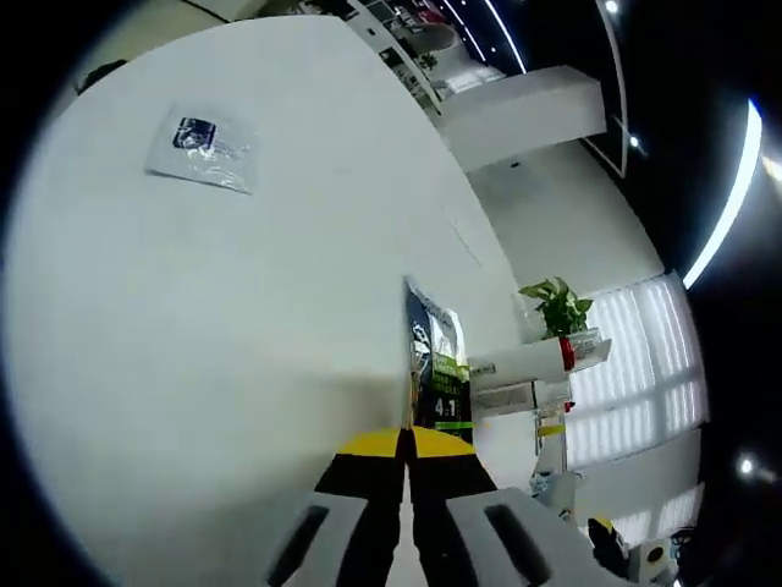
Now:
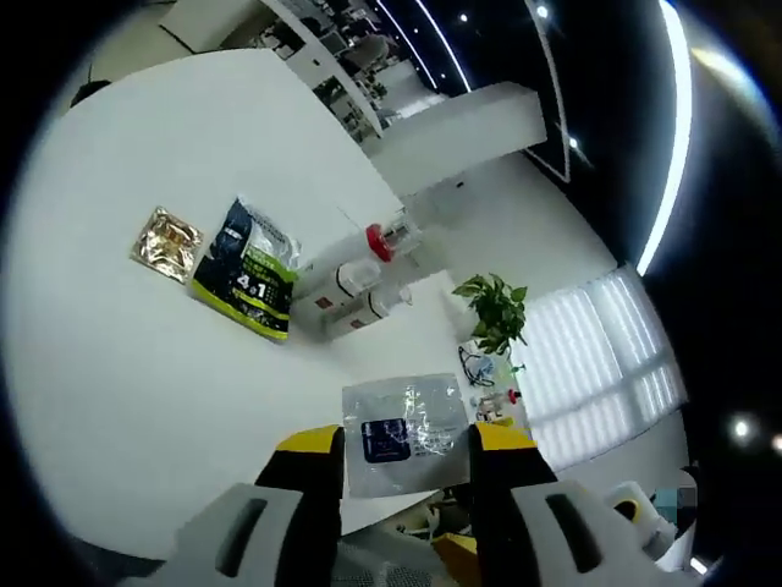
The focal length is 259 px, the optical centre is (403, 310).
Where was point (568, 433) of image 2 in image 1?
[599, 432]
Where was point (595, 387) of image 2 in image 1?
[629, 390]
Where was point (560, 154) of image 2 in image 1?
[617, 148]
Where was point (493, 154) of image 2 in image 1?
[551, 140]
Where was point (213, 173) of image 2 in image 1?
[370, 245]
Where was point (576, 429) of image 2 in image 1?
[606, 429]
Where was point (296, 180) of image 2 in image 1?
[431, 216]
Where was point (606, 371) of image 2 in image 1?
[641, 376]
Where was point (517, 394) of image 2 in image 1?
[572, 403]
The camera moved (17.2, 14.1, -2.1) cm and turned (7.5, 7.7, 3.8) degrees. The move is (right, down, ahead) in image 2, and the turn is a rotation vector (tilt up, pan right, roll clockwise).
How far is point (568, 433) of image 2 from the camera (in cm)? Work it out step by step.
Match in image 1: (599, 432)
Lens distortion: too large to triangulate
Depth ≈ 181.1 cm
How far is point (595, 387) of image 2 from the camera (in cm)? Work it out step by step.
Match in image 1: (629, 390)
Lens distortion: too large to triangulate
Depth ≈ 185.5 cm
